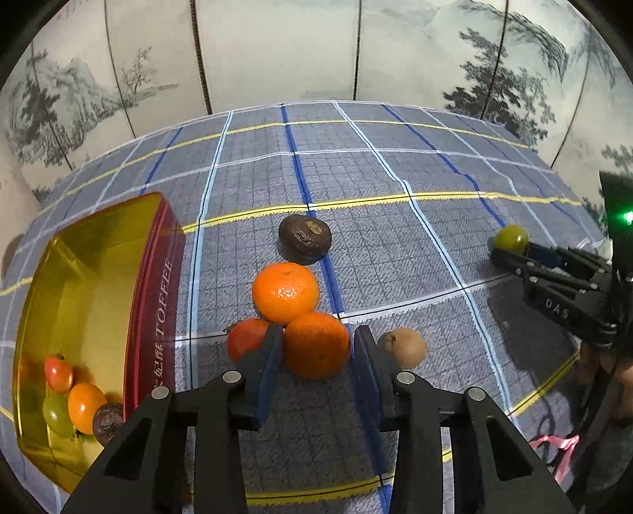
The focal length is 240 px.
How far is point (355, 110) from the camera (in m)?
0.385
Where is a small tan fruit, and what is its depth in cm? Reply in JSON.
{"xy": [404, 348], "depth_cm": 12.5}
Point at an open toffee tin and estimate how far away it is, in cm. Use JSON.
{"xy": [158, 277], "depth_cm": 13.8}
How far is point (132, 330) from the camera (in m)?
0.098
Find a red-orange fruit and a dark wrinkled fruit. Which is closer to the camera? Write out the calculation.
Red-orange fruit: pixel (246, 340), depth ≈ 12.0 cm
Dark wrinkled fruit: pixel (305, 238), depth ≈ 16.2 cm
Depths: 12.0 < 16.2
Closer: red-orange fruit
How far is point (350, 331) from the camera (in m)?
0.150
